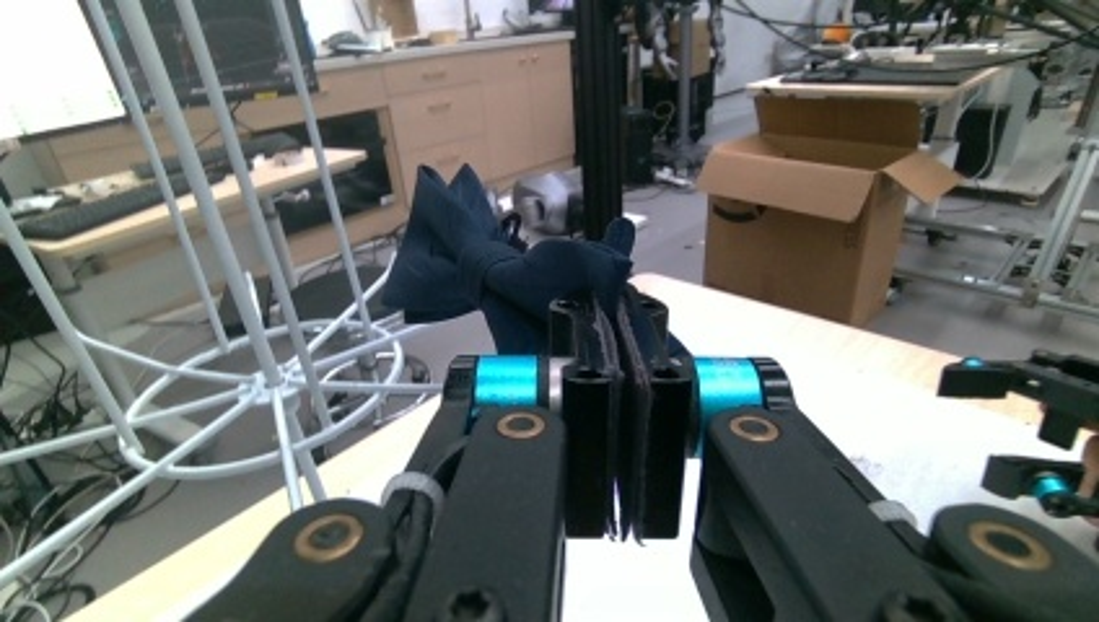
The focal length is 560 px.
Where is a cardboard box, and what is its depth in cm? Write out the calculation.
Location: (807, 185)
Edge pixels: (704, 166), (901, 220)
Size in pixels = √((901 - 704)² + (220 - 166)²) = 204 px
Real size ≈ 60.8 cm
Depth = focal length × real size / size in pixels = 560 × 60.8 / 204 = 166.9 cm
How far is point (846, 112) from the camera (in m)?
1.744
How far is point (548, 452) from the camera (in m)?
0.066
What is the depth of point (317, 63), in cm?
235.3
